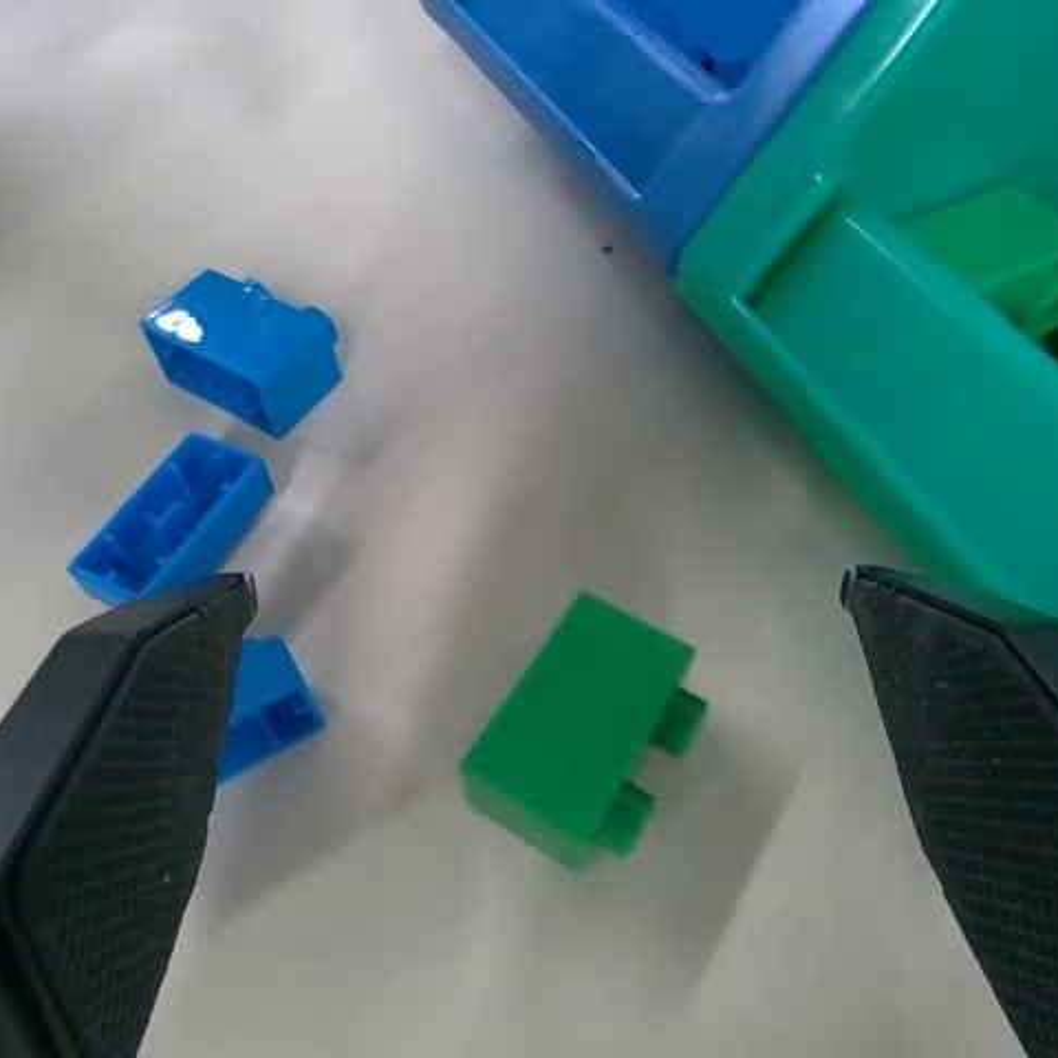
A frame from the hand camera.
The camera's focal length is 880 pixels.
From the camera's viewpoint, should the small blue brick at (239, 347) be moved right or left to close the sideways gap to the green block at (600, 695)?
right

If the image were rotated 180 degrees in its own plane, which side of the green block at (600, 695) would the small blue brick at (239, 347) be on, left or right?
right

